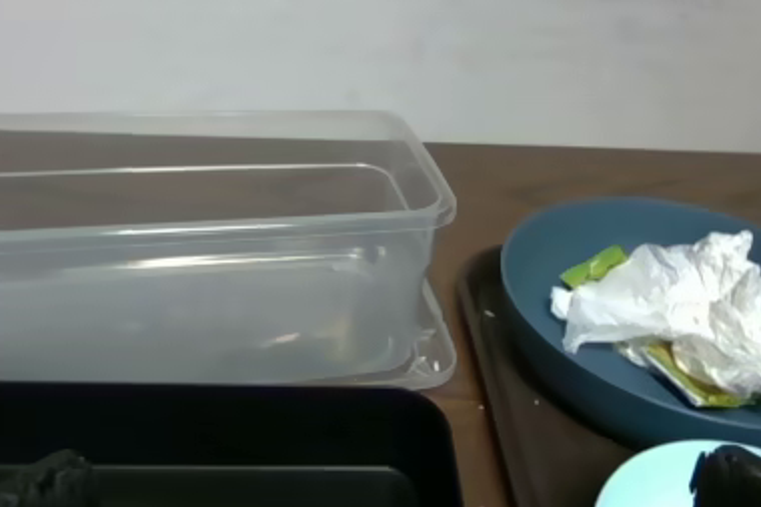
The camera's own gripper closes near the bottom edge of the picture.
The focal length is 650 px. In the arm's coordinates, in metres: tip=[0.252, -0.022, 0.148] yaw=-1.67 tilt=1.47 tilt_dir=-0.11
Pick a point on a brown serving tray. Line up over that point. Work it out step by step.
Brown serving tray: pixel (563, 459)
Going straight down, the gripper lands: below the picture
Gap right in the picture ≈ 0.094 m
Gap up in the picture ≈ 0.143 m
Picture right, in the arm's axes = (cos(yaw), sin(yaw)) = (cos(-1.67), sin(-1.67)) = (-0.099, -0.995)
Picture up, in the arm's axes = (-sin(yaw), cos(yaw)) = (0.995, -0.099)
Move = gap right × picture right + gap up × picture up = 0.094 × (-0.099, -0.995) + 0.143 × (0.995, -0.099) = (0.133, -0.108) m
New position = tip + move = (0.252, -0.022) + (0.133, -0.108) = (0.385, -0.130) m
Length of the move = √(0.133² + (-0.108)²) = 0.171 m
Lined up before the move (within 0.02 m)? 0.171 ≥ 0.02, so no
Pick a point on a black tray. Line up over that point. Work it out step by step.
Black tray: pixel (279, 489)
Going straight down, the gripper lands: below the picture
Gap right in the picture ≈ -0.034 m
Gap up in the picture ≈ 0.119 m
Picture right, in the arm's axes = (cos(yaw), sin(yaw)) = (cos(-1.67), sin(-1.67)) = (-0.099, -0.995)
Picture up, in the arm's axes = (-sin(yaw), cos(yaw)) = (0.995, -0.099)
Move = gap right × picture right + gap up × picture up = -0.034 × (-0.099, -0.995) + 0.119 × (0.995, -0.099) = (0.122, 0.022) m
New position = tip + move = (0.252, -0.022) + (0.122, 0.022) = (0.374, 0.000) m
Length of the move = √(0.122² + 0.022²) = 0.124 m
Lined up before the move (within 0.02 m)? 0.124 ≥ 0.02, so no
